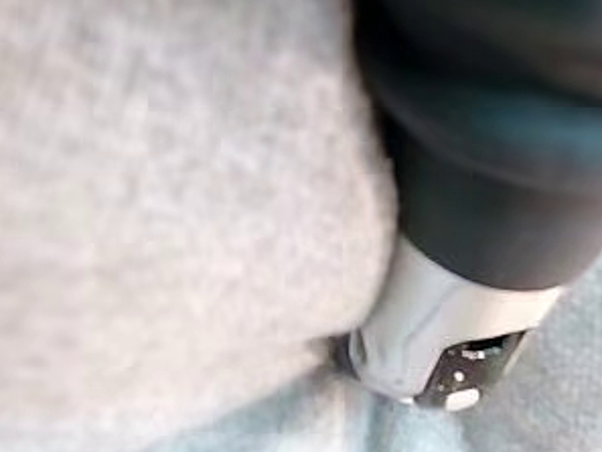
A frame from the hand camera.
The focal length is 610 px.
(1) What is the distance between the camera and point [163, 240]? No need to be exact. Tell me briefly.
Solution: The depth is 5 cm.
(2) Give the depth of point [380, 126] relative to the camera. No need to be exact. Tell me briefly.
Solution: Roughly 7 cm.
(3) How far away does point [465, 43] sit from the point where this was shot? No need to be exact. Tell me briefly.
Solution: Estimated at 6 cm.
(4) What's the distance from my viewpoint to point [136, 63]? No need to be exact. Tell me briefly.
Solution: It's 5 cm away.
